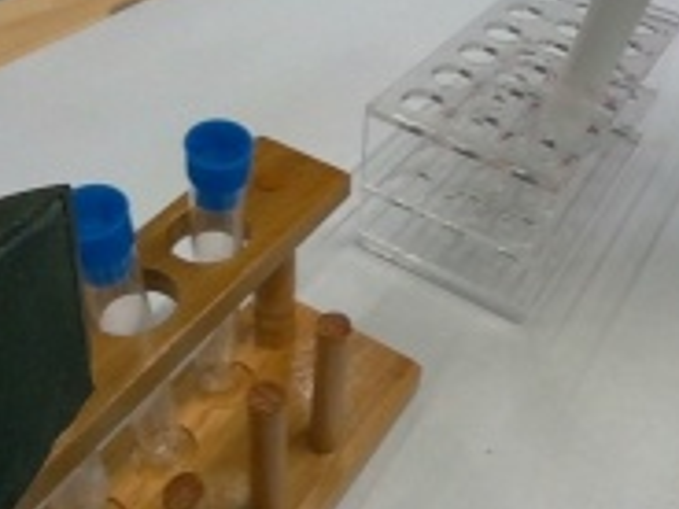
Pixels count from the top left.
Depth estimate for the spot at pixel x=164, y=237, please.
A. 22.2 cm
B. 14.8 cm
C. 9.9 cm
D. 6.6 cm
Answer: A
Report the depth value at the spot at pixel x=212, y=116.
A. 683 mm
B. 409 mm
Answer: B
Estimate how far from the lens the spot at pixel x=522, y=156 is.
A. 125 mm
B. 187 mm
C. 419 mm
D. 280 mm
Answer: D
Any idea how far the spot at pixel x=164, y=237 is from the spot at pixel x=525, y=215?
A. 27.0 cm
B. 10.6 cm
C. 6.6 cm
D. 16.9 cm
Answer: D
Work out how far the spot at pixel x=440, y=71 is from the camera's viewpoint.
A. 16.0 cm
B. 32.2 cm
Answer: B
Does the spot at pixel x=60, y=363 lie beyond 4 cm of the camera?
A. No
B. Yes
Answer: B
